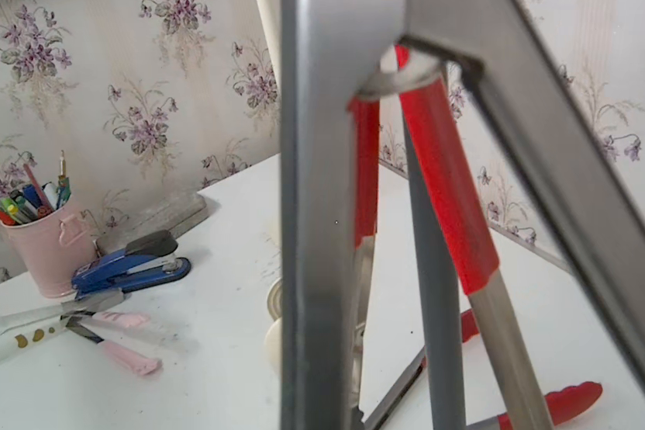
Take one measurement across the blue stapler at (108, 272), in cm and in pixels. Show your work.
Actual size ≈ 13.2 cm
Edge pixels: (73, 284), (170, 254)
Size in the image = √((170 - 73)² + (284 - 254)²) = 102 px
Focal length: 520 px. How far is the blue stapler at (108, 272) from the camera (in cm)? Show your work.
Distance = focal length × actual size / size in the image = 520 × 13.2 / 102 = 67.3 cm
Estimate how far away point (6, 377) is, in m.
0.62
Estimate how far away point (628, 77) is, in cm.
51.5
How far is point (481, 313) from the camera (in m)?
0.18
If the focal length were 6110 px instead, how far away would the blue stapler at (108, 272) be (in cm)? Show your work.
Distance = focal length × actual size / size in the image = 6110 × 13.2 / 102 = 790.7 cm
